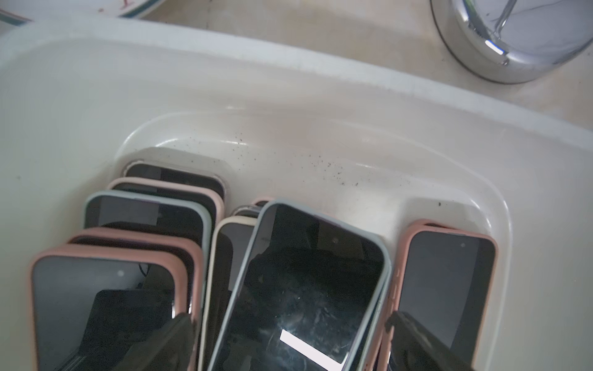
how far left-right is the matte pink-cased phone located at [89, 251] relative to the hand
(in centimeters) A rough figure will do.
left 11 cm

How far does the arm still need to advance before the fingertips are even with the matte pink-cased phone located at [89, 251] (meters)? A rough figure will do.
0.02 m

